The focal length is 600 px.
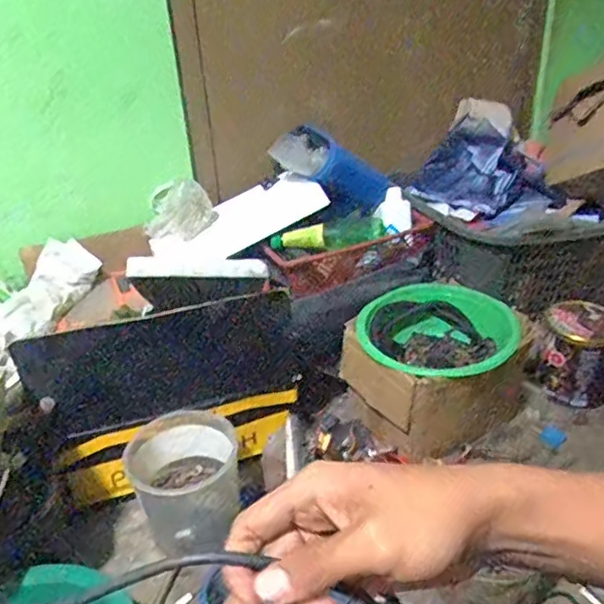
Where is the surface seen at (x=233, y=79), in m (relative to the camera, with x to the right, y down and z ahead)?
(-0.120, -0.394, 1.056)

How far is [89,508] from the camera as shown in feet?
3.10

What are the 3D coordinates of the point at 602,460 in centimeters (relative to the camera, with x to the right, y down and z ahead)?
(55.0, 29.0, 109.3)

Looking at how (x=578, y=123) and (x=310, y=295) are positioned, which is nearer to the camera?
(x=310, y=295)

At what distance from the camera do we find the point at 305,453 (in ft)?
3.25

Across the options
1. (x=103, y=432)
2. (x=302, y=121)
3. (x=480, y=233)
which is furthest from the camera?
(x=480, y=233)

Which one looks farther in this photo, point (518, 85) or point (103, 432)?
point (518, 85)

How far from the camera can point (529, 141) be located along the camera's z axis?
50.70 inches

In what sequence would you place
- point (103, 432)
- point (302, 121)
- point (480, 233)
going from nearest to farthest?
point (103, 432), point (302, 121), point (480, 233)

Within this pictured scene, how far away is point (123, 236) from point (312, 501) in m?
0.92

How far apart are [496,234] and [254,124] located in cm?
50.6

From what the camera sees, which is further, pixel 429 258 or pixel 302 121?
pixel 429 258

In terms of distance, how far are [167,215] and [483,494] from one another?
0.89 m

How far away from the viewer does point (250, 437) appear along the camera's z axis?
3.438 feet

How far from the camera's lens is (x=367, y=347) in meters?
0.98

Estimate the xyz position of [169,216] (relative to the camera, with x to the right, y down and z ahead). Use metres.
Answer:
(-0.241, -0.154, 1.085)

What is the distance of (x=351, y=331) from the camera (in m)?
1.05

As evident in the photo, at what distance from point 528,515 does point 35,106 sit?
3.236 ft

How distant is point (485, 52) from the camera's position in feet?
3.51

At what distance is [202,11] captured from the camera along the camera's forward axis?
99.9 cm

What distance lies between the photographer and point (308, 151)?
3.509 feet

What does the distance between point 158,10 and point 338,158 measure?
0.38 meters

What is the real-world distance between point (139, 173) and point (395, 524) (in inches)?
37.24
